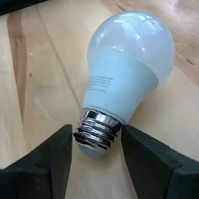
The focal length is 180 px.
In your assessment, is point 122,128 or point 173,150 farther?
point 122,128

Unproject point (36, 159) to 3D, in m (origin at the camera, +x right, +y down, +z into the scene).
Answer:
(-0.022, 0.021, 0.061)

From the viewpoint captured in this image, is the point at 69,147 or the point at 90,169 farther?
the point at 90,169

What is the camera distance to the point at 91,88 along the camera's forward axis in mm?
110

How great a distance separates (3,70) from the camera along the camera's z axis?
175 mm

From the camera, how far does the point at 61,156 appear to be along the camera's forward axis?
0.068m

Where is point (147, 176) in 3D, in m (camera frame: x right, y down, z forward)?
(0.019, 0.032, 0.075)

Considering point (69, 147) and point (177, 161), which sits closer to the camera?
point (177, 161)

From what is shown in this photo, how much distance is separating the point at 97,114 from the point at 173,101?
0.215 ft

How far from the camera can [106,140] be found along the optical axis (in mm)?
102

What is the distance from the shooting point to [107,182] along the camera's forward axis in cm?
10.6

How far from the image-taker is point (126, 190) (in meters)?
0.102

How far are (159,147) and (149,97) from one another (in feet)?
0.226

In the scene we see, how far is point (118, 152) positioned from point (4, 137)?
0.276ft

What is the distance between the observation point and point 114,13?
223mm

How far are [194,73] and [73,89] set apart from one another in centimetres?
9.9

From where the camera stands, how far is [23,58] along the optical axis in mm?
184
